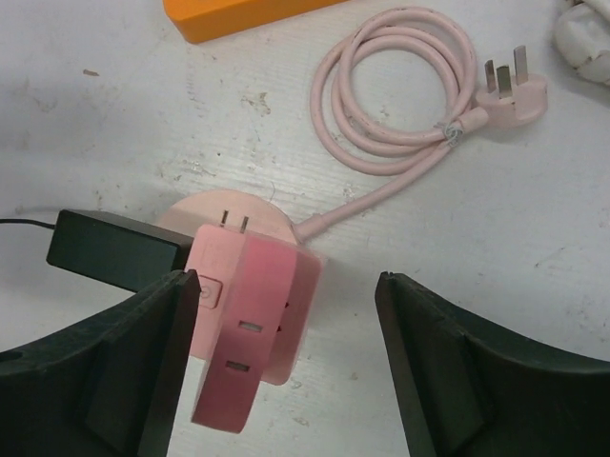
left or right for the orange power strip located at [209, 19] Left, no doubt.
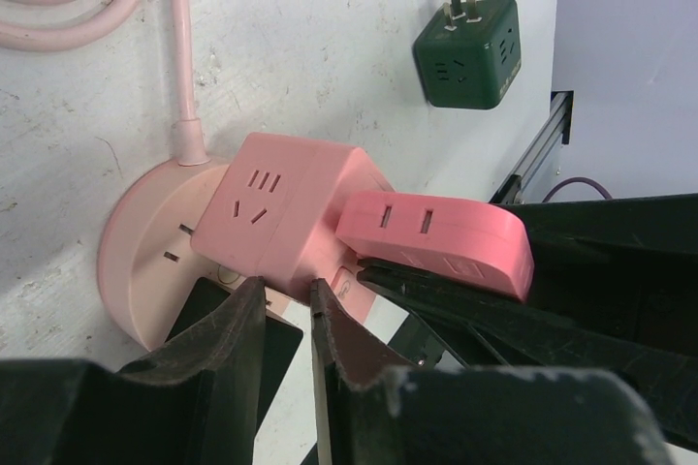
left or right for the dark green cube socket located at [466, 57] Right, no doubt.
